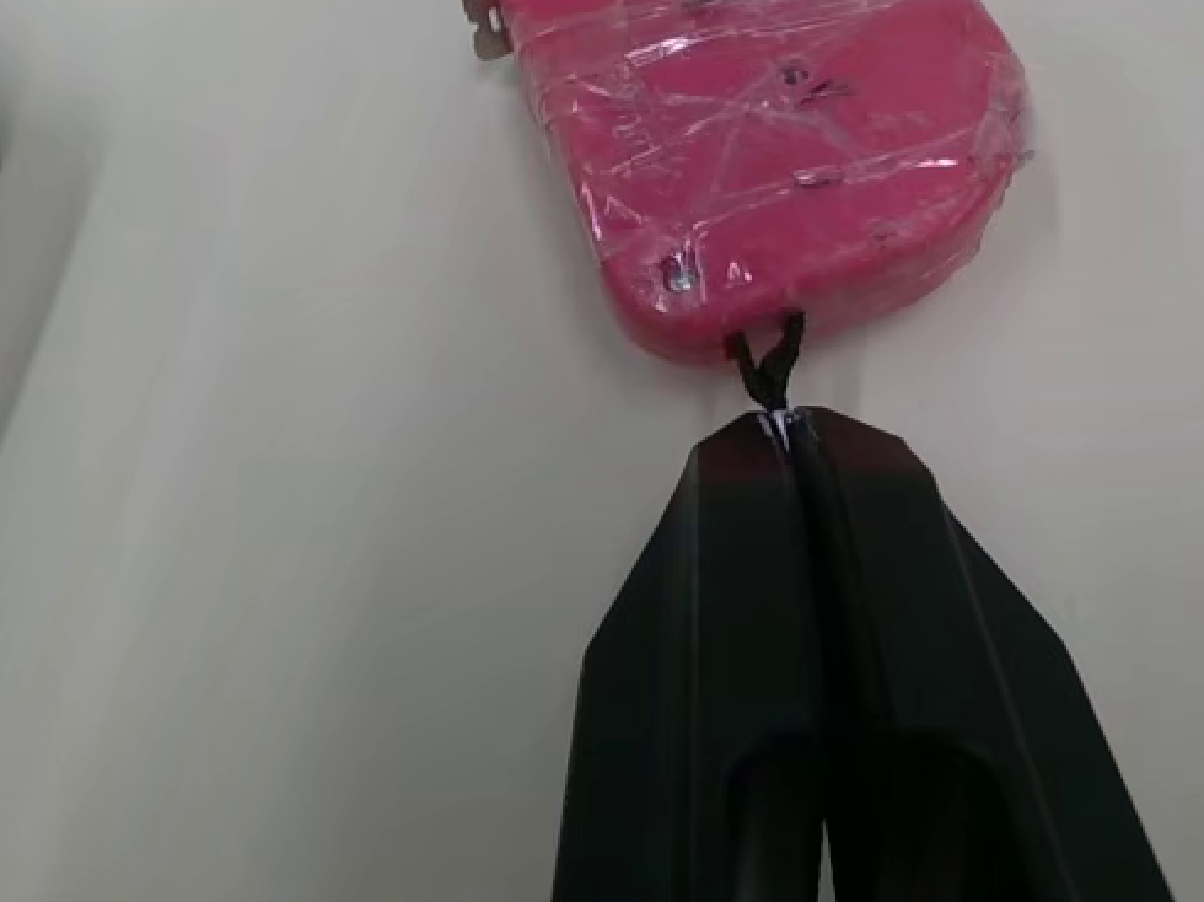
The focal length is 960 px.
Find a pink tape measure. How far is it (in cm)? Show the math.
Pixel: (772, 126)
Edges: (579, 203), (982, 4)
Apparent span = √((982 - 579)² + (203 - 4)²) = 449 px
Real span ≈ 5.5 cm
Depth = focal length × real span / apparent span = 960 × 5.5 / 449 = 11.8 cm
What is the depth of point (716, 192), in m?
0.104
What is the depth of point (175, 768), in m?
0.105
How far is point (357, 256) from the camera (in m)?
0.128
